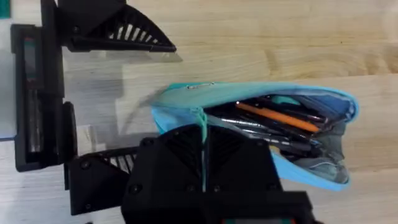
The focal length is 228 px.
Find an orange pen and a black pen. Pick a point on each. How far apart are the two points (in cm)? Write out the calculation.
Orange pen: pixel (276, 116), depth ~ 26.7 cm
Black pen: pixel (274, 134), depth ~ 27.6 cm
Gap in the image plane ~ 2.2 cm
Depth gap = 27.6 - 26.7 = 0.9 cm
Straight-line distance = sqrt(gap in the image plane**2 + depth gap**2) = sqrt(2.2**2 + 0.9**2) = 2.4 cm
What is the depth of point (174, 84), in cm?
30.8
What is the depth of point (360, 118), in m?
0.33
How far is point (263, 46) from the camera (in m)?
0.32
